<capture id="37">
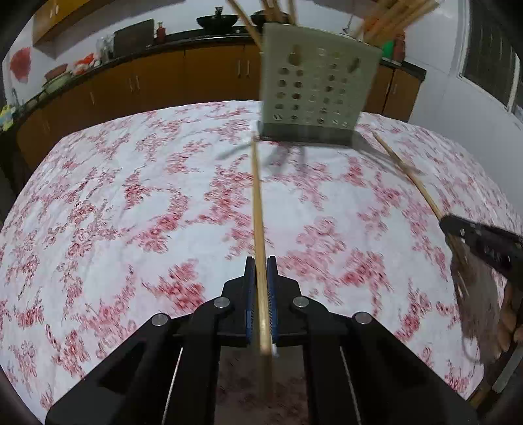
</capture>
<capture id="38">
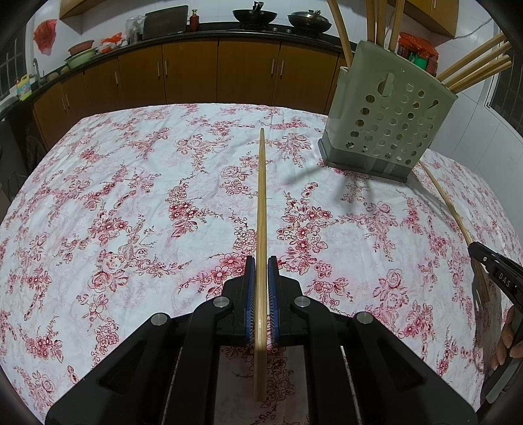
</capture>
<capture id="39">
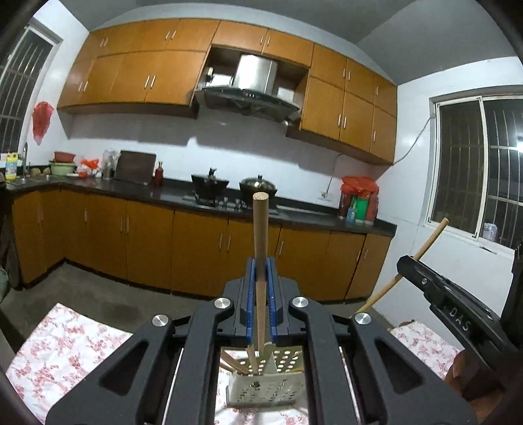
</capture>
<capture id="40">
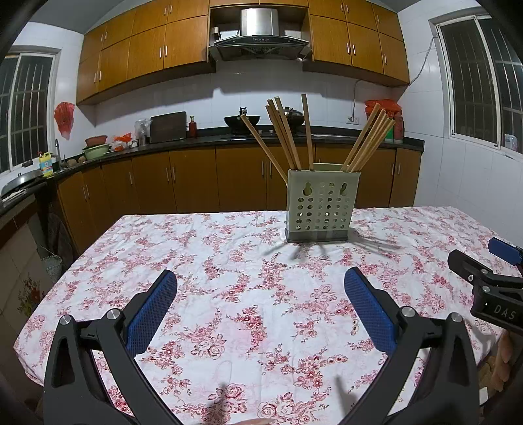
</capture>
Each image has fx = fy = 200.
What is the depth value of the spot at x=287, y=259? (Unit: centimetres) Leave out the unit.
33.2

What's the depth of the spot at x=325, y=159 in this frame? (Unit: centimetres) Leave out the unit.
146.4

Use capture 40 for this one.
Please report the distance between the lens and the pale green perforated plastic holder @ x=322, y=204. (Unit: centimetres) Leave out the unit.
35.0

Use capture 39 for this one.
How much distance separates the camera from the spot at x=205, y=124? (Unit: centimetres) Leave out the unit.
170.0

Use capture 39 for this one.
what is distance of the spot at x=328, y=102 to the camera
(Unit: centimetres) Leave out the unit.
149.8

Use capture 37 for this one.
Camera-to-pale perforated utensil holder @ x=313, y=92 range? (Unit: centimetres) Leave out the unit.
18.7

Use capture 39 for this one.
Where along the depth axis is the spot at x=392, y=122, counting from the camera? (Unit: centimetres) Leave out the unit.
164.4

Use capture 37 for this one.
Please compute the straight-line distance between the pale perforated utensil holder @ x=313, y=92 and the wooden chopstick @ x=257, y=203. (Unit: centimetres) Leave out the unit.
14.0

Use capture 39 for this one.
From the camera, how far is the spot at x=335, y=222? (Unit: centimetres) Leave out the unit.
165.8

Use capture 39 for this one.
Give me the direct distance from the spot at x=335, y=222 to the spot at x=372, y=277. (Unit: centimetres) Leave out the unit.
71.0

